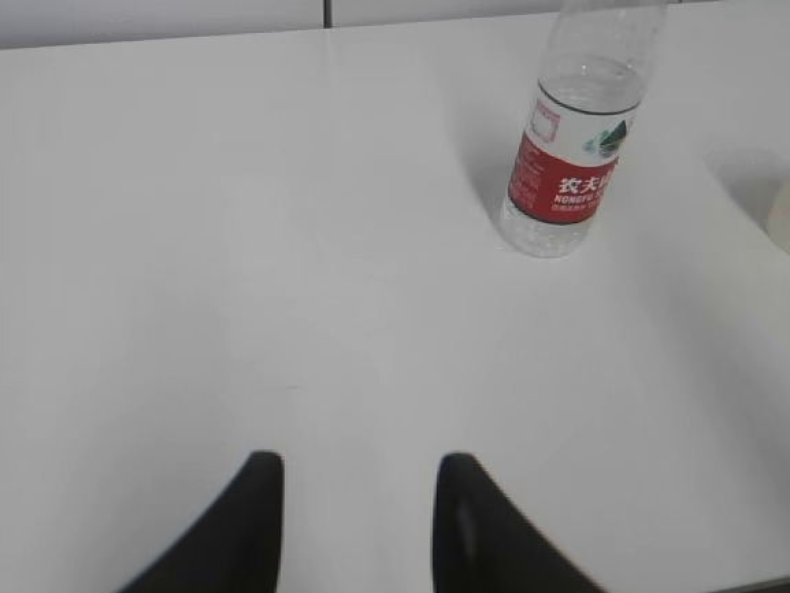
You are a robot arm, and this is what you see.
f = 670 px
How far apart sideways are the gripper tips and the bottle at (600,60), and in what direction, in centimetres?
right by 13.2 cm
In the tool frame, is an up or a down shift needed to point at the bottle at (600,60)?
up
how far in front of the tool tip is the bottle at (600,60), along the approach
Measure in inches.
11.6 in
